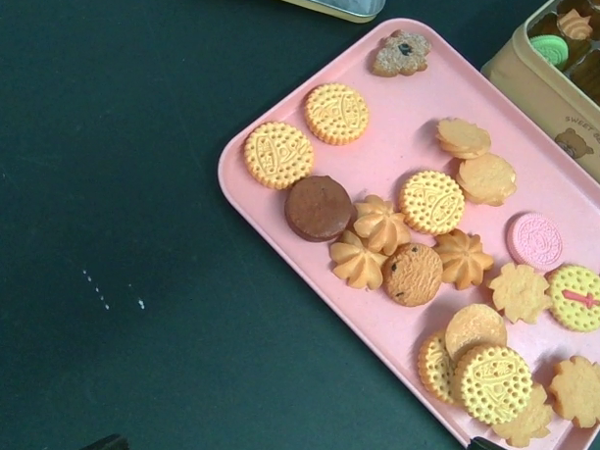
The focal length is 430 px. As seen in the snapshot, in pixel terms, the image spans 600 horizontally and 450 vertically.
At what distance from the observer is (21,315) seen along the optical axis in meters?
0.252

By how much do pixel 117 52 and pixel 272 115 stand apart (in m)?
0.124

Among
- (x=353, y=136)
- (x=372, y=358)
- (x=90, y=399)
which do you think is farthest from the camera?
(x=353, y=136)

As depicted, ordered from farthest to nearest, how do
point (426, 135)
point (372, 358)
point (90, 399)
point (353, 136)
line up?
point (426, 135) > point (353, 136) > point (372, 358) > point (90, 399)

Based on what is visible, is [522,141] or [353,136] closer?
[353,136]

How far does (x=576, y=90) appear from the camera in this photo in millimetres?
296

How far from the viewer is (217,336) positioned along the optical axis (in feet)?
0.871

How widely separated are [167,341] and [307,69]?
0.222 metres

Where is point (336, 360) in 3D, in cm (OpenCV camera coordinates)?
(2.3, 8.7, 27.3)

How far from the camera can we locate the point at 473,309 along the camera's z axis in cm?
27.3

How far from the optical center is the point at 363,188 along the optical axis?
30.5 cm

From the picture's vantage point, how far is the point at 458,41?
360 millimetres

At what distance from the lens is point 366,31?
13.69 inches

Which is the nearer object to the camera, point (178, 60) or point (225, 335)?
point (225, 335)

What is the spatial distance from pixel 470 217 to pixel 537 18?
156mm

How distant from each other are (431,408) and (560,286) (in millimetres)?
132

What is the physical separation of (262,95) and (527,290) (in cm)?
23.3

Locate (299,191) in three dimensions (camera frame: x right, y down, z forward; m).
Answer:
(0.000, -0.022, 0.281)

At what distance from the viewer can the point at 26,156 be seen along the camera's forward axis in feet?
0.914

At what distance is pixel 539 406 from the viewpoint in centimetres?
26.1

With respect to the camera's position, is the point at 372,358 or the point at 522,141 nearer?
the point at 372,358

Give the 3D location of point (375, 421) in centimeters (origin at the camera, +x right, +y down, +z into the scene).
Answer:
(4.7, 12.3, 26.6)

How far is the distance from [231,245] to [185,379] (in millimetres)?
88
